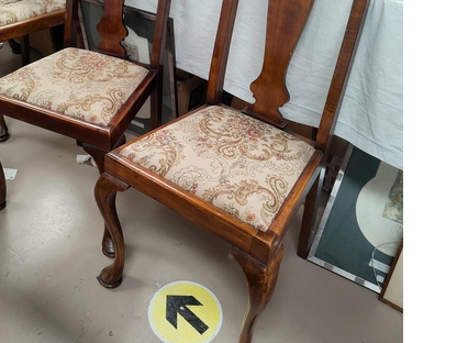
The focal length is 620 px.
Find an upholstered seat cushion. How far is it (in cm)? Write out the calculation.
Location: (225, 161)
Opposite edges: (126, 145), (298, 176)
Apparent size = sqrt((298 - 126)^2 + (176 - 145)^2) = 175 px
Physical size: about 42.8 cm
Distance = focal length * physical size / apparent size = 620 * 42.8 / 175 = 151.6 cm
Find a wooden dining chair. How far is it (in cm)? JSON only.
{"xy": [253, 139], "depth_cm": 157.9}
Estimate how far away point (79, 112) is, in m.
1.68
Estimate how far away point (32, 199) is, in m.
2.05
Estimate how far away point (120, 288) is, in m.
1.76
